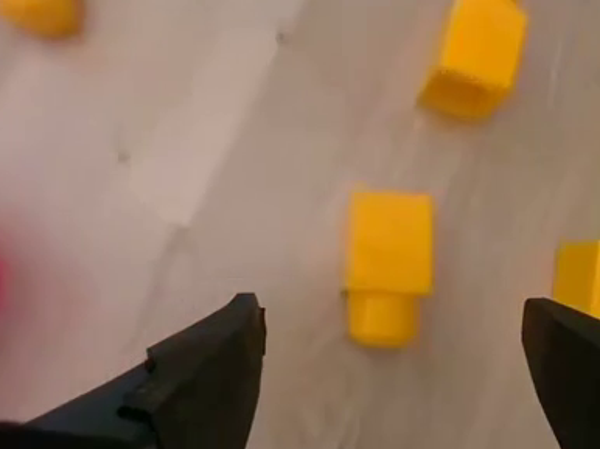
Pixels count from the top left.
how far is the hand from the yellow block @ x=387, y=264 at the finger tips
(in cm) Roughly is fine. ~8 cm
